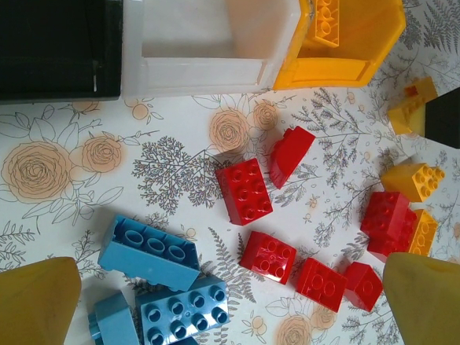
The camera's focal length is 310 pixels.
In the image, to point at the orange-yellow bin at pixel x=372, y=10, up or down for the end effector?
Up.

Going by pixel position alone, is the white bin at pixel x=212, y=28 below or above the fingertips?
Above.

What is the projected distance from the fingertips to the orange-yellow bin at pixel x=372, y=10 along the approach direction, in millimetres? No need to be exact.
248 mm.

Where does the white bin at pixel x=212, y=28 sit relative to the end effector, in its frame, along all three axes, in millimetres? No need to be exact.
Left by 14 mm, up by 56 mm, forward by 221 mm.

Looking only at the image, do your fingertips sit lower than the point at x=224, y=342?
No.

